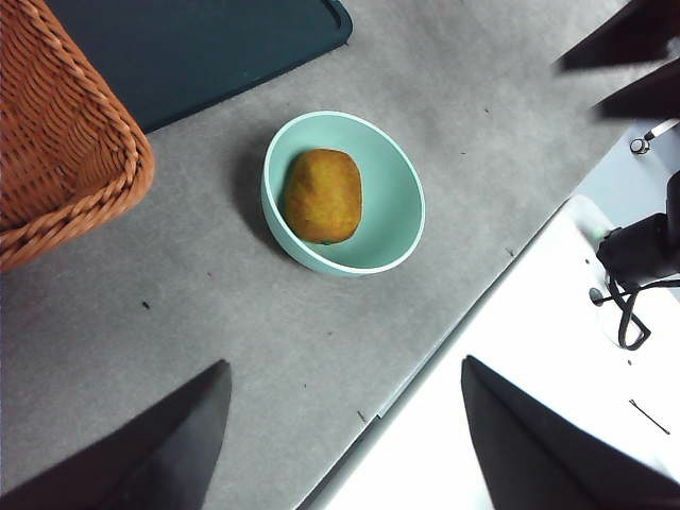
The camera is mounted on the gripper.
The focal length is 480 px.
Operator: If an object sitting exactly at the photo's centre swapped places with the dark tray at (203, 48), which way would the dark tray at (203, 48) move, left or right?
A. left
B. right
Robot: B
Operator: Moving sideways at a steady speed, the dark tray at (203, 48) would exit the picture quickest by heading which way, left or right?
A. right
B. left
Robot: B
Operator: If the image were rotated by four quarter turns, would the woven basket at (64, 159) sit on the right or left?
A. right
B. left
Robot: B
